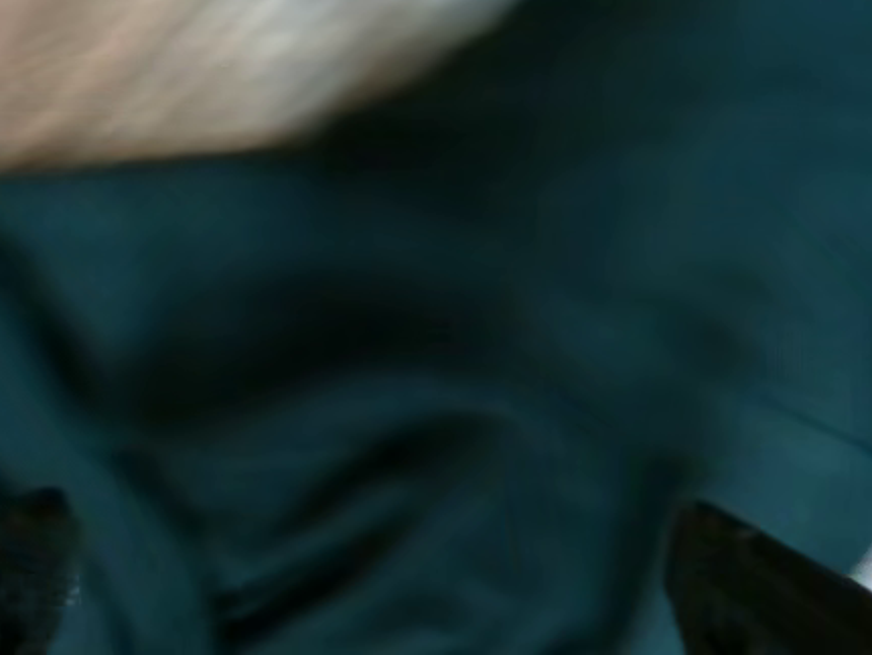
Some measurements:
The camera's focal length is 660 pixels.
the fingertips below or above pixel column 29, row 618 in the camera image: above
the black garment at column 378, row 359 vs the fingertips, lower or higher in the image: higher
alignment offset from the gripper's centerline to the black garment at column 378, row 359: right: 0.002 m, down: 0.026 m
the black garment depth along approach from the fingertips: 0.086 m
